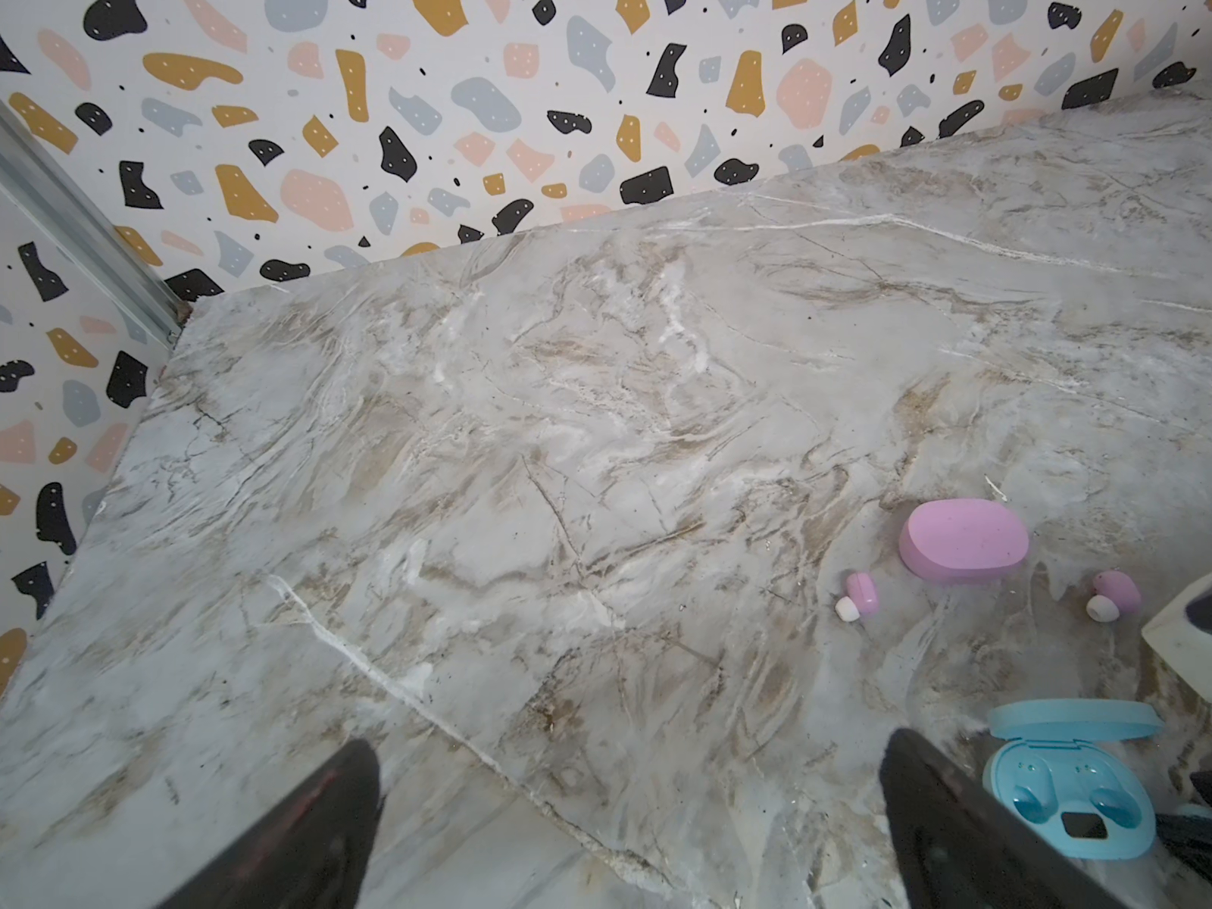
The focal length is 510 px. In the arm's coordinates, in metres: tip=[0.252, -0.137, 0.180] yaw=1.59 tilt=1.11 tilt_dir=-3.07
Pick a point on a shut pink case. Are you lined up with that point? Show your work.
Shut pink case: at (962, 538)
Spot straight below the gripper: (659, 842)
Gap right in the picture ≈ 0.167 m
Gap up in the picture ≈ 0.122 m
Picture right, in the arm's axes = (cos(yaw), sin(yaw)) = (cos(1.59), sin(1.59)) = (-0.019, 1.000)
Picture up, in the arm's axes = (-sin(yaw), cos(yaw)) = (-1.000, -0.019)
Move = gap right × picture right + gap up × picture up = 0.167 × (-0.019, 1.000) + 0.122 × (-1.000, -0.019) = (-0.125, 0.165) m
Target = tip + move = (0.252, -0.137) + (-0.125, 0.165) = (0.127, 0.028) m
Distance to move = √((-0.125)² + 0.165²) = 0.207 m
Lined up (within 0.02 m)? 0.207 ≥ 0.02, so no
